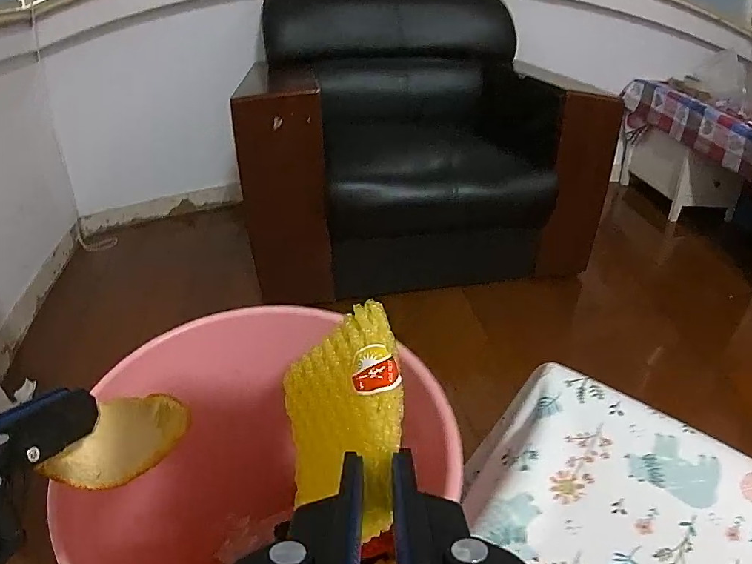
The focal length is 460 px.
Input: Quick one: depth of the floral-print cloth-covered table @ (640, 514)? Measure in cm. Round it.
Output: Around 22 centimetres
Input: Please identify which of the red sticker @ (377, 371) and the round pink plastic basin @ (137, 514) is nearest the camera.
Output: The red sticker
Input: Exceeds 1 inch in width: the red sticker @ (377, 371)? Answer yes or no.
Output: No
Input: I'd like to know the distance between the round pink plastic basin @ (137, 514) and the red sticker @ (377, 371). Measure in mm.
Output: Around 234 millimetres
